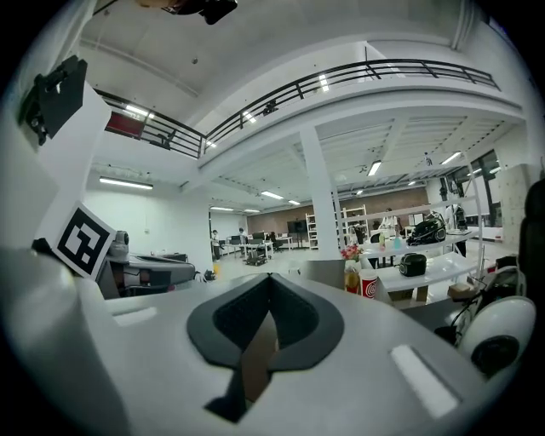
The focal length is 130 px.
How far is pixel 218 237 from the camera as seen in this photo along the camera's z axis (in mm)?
5395

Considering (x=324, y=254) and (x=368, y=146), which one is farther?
(x=368, y=146)

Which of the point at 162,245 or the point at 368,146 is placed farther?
the point at 162,245

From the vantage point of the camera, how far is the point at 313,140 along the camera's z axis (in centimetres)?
134.1

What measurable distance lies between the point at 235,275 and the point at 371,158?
4854 millimetres

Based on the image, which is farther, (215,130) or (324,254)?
(215,130)

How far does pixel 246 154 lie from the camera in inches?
72.48

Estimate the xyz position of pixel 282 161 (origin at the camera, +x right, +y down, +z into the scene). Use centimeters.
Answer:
(22.7, -114.0, 261.9)

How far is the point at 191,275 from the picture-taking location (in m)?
0.170

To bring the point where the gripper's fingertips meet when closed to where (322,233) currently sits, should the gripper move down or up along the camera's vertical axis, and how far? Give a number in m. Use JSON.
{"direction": "down", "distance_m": 0.144}

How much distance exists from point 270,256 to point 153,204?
14.600 feet

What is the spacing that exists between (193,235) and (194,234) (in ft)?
0.122

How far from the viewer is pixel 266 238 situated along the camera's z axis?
556.5 cm

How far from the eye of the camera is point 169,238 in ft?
9.122

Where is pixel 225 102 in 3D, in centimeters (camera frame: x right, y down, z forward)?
(-175.4, -425.4, 380.4)

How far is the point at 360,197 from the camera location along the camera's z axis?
465.6cm

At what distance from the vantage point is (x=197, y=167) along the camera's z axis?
2481 millimetres

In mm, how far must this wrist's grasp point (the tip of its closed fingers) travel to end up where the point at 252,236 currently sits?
5348

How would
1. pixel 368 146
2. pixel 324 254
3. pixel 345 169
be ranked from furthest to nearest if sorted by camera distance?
pixel 345 169 > pixel 368 146 > pixel 324 254

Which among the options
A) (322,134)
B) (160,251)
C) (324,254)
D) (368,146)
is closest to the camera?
(324,254)

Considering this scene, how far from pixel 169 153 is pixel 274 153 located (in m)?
2.059

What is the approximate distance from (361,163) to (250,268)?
4536 millimetres

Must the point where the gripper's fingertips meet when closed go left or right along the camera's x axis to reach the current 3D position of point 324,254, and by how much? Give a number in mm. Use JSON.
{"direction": "right", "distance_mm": 563}

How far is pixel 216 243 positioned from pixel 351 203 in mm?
5977

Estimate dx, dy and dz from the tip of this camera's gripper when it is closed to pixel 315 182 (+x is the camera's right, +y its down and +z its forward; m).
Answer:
(0.482, -0.403, 1.228)

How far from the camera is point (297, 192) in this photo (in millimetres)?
5068

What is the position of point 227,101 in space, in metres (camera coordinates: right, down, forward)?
(-1.651, -4.270, 3.793)
